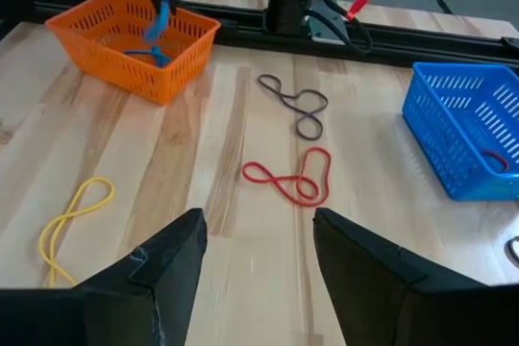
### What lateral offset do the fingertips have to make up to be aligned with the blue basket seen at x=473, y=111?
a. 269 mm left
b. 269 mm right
b

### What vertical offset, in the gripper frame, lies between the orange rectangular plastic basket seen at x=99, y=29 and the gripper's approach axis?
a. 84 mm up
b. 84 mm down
a

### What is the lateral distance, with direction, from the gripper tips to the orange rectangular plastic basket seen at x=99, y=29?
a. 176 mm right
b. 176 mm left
b

